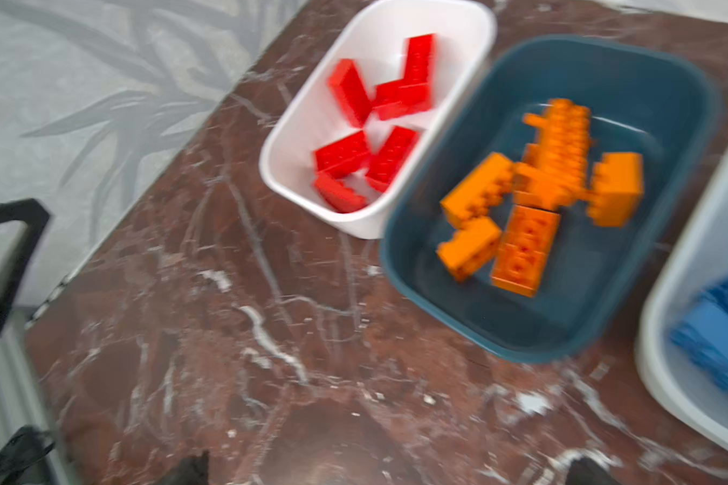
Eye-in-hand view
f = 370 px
The real-world length of the orange brick seen at (533,224) comes to approximately 69 mm.
The breadth of the orange brick seen at (533,224) is about 36 mm.
Of the red lego seen at (389,159) and the orange brick seen at (533,224), the one in front from the camera's view is the orange brick.
